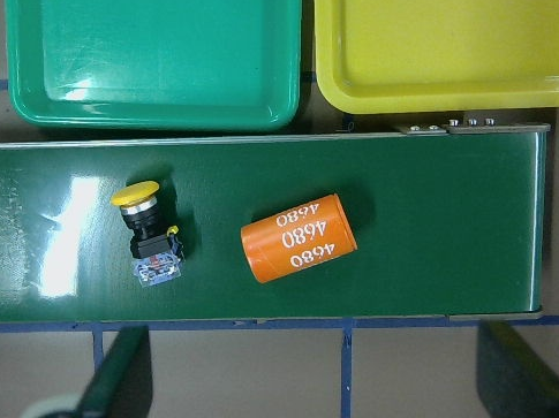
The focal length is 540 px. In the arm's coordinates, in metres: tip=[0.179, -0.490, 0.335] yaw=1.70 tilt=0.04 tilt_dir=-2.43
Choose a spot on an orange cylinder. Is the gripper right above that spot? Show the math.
Orange cylinder: pixel (310, 234)
Spot straight below the gripper: (293, 186)
Offset right in the picture ≈ 0.011 m
Offset up in the picture ≈ -0.033 m
Picture right, in the arm's axes = (cos(yaw), sin(yaw)) = (cos(1.70), sin(1.70)) = (-0.129, 0.992)
Picture up, in the arm's axes = (-sin(yaw), cos(yaw)) = (-0.992, -0.129)
Move = offset right · picture right + offset up · picture up = 0.011 · (-0.129, 0.992) + (-0.033) · (-0.992, -0.129) = (0.031, 0.015) m
Goal = tip + move = (0.179, -0.490) + (0.031, 0.015) = (0.210, -0.475) m
Distance to move = √(0.031² + 0.015²) = 0.034 m
Lined up (within 0.02 m)? 0.034 ≥ 0.02, so no
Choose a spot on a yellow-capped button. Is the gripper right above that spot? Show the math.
Yellow-capped button: pixel (134, 194)
Spot straight below the gripper: (293, 186)
Offset right in the picture ≈ -0.124 m
Offset up in the picture ≈ 0.000 m
Picture right, in the arm's axes = (cos(yaw), sin(yaw)) = (cos(1.70), sin(1.70)) = (-0.129, 0.992)
Picture up, in the arm's axes = (-sin(yaw), cos(yaw)) = (-0.992, -0.129)
Move = offset right · picture right + offset up · picture up = -0.124 · (-0.129, 0.992) + 0.000 · (-0.992, -0.129) = (0.016, -0.123) m
Goal = tip + move = (0.179, -0.490) + (0.016, -0.123) = (0.195, -0.613) m
Distance to move = √(0.016² + (-0.123)²) = 0.124 m
Lined up (within 0.02 m)? 0.124 ≥ 0.02, so no
